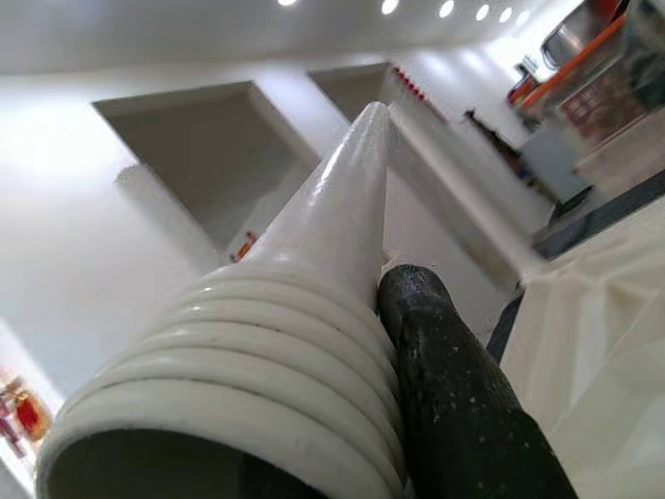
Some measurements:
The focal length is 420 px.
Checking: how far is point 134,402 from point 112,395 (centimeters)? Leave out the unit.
0.5

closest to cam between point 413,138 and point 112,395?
point 112,395

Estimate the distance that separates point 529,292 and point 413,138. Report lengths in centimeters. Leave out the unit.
28.9

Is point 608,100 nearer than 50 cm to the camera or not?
No

